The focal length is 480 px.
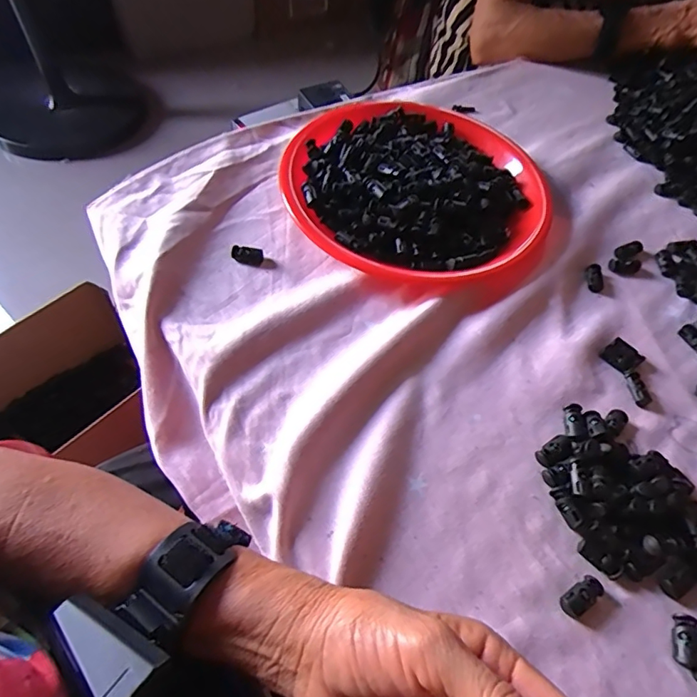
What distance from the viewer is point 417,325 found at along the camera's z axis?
39.0 cm

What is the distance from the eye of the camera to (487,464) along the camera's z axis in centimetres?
34.6

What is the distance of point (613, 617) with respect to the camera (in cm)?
29.7

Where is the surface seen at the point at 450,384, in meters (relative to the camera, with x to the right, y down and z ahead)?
(0.079, 0.028, 0.378)

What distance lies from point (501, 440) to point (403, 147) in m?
0.304

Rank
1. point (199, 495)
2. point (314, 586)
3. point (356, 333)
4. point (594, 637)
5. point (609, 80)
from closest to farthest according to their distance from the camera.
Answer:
point (314, 586) → point (594, 637) → point (199, 495) → point (356, 333) → point (609, 80)

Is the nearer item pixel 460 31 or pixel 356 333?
pixel 356 333

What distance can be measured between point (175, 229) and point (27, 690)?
0.330 metres

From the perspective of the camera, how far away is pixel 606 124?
58.1cm

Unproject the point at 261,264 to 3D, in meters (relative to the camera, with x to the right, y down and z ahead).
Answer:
(-0.077, -0.074, 0.426)

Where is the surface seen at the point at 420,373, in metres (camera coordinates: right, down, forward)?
(0.057, 0.020, 0.381)

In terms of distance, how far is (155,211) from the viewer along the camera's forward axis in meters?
0.443

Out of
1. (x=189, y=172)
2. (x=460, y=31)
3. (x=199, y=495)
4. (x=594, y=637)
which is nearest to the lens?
(x=594, y=637)

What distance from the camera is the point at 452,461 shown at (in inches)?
13.61

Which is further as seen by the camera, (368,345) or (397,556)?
(368,345)

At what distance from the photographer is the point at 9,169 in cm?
114.3

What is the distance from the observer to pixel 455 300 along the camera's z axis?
1.334 feet

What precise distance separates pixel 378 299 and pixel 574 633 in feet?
0.890

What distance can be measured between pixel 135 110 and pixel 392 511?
1.209m

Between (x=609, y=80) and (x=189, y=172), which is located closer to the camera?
(x=189, y=172)

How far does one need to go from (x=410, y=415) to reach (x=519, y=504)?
0.312 ft

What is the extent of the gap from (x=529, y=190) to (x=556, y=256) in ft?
0.277

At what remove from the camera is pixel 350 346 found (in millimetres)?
390
